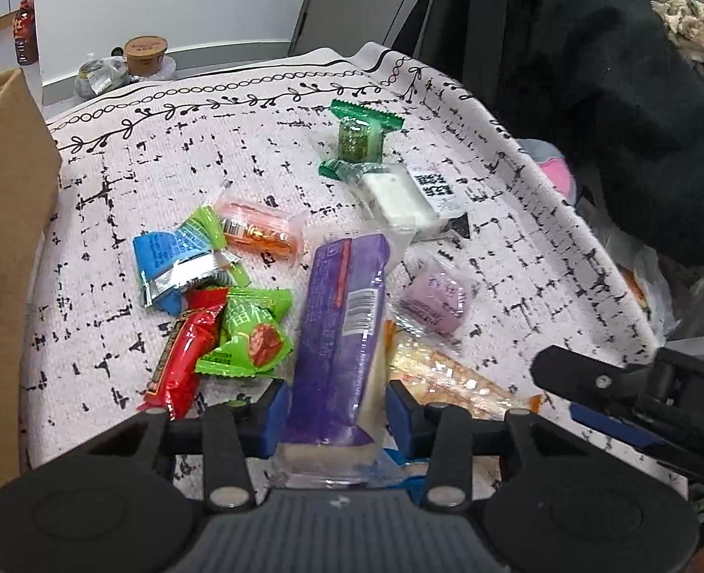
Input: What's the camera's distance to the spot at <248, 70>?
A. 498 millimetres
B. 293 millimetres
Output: B.
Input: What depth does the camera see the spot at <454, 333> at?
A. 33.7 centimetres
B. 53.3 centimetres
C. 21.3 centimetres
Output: C.
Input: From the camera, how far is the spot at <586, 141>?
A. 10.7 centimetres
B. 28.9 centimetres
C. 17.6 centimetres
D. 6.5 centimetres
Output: B.
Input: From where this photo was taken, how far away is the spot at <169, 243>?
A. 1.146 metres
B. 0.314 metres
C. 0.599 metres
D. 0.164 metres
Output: D.
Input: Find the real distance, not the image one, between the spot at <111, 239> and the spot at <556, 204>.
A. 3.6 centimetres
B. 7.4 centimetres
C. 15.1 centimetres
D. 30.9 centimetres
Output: D.
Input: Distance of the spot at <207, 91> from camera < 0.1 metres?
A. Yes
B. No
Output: B.
